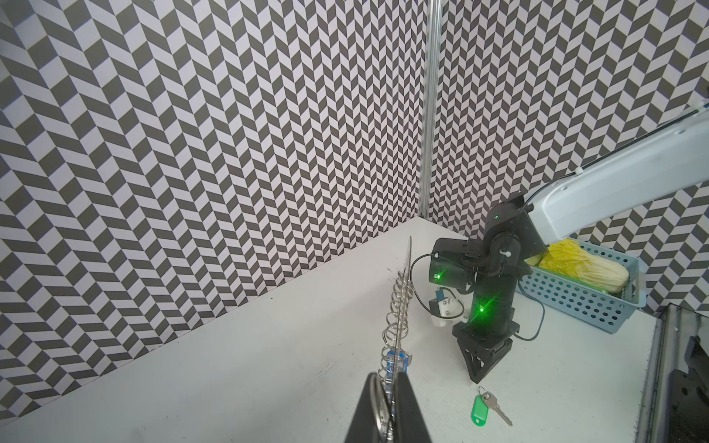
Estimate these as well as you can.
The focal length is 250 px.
Q1. Has the spot at pixel (623,226) got more than 37 cm of space between it and the camera?
A1. Yes.

Q2. Tell me how far into the scene the spot at pixel (665,80) sits, measured from the camera. Report lengths in cm. Answer in a sentence.
A2. Relative to the camera, the spot at pixel (665,80) sits at a depth of 45.4 cm.

Q3. Depth estimate for the spot at pixel (413,78), please. Report lengths in cm. Answer in a sentence.
A3. The range from the camera to the spot at pixel (413,78) is 70.9 cm.

Q4. How much distance separates the camera from the spot at pixel (266,252) in cm? Answer in a sentence.
A4. The spot at pixel (266,252) lies at roughly 59.0 cm from the camera.

Q5. Report the depth value at the spot at pixel (107,189). Report lengths in cm. Answer in a sentence.
A5. The z-distance from the camera to the spot at pixel (107,189) is 37.7 cm.

Q6. Camera distance of the spot at pixel (578,52) in cm? Answer in a sentence.
A6. The spot at pixel (578,52) has a depth from the camera of 51.8 cm.

Q7. What's the z-distance of the spot at pixel (572,324) from the camera in cm? Answer in a sentence.
A7. The spot at pixel (572,324) sits 52.6 cm from the camera.

